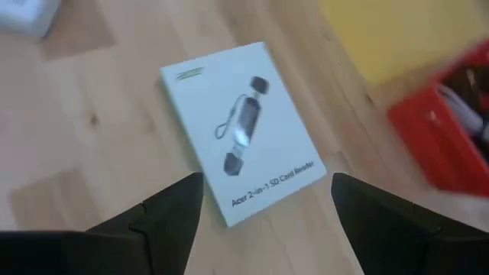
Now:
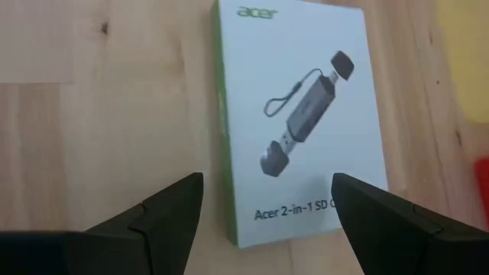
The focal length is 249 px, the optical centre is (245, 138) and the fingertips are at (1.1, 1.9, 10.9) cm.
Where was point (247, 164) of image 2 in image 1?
[216, 173]
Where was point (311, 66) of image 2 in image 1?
[238, 94]
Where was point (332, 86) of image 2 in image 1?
[257, 102]
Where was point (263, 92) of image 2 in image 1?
[210, 123]
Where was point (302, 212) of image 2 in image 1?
[263, 191]
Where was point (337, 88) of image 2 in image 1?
[260, 102]
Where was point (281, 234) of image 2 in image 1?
[254, 210]
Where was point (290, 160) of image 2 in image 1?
[244, 160]
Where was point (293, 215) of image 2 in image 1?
[257, 195]
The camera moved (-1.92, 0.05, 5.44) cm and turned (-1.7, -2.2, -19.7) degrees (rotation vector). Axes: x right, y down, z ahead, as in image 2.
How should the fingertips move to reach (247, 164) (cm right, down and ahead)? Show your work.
In image 1: (216, 173)
Lens distortion: small
Corrected for the turn = (216, 173) rotated by (1.7, 2.2, 19.7) degrees = (217, 155)
Shift in x = 217 - 247 = -30 px
Pixels from centre = 217 - 245 = -28 px
Depth = (focal length * move right - pixels from centre * move ahead) / shift = (249 * (-1.92) - (-28) * 5.44) / (-30) = (-478.08 - (-152.32)) / (-30) = -325.76 / (-30) = 10.9 cm
Right of the camera = (x - centre x) * depth / focal length = (247 - 245) * 10.9 / 249 = 0.1 cm
Down from the camera = (y - centre y) * depth / focal length = (164 - 138) * 10.9 / 249 = 1.1 cm
From the fingertips = (right, down, depth) - fingertips = (0.1, 1.1, 10.9) - (1.1, 1.9, 10.9) = (-1.0, -0.8, 0.0) cm
Between the fingers? yes
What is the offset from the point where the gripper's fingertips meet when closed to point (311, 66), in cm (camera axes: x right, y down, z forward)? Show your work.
In image 1: (238, 94)
Lens distortion: small
Corrected for the turn = (238, 94) rotated by (1.7, 2.2, 19.7) degrees = (264, 88)
Shift in x = 264 - 311 = -47 px
Pixels from centre = 264 - 245 = 19 px
Depth = (focal length * move right - pixels from centre * move ahead) / shift = (249 * (-1.92) - 19 * 5.44) / (-47) = (-478.08 - 103.36) / (-47) = -581.44 / (-47) = 12.4 cm
Right of the camera = (x - centre x) * depth / focal length = (311 - 245) * 12.4 / 249 = 3.3 cm
Down from the camera = (y - centre y) * depth / focal length = (66 - 138) * 12.4 / 249 = -3.6 cm
From the fingertips = (right, down, depth) - fingertips = (3.3, -3.6, 12.4) - (1.1, 1.9, 10.9) = (2.2, -5.5, 1.5) cm
Between the fingers? no
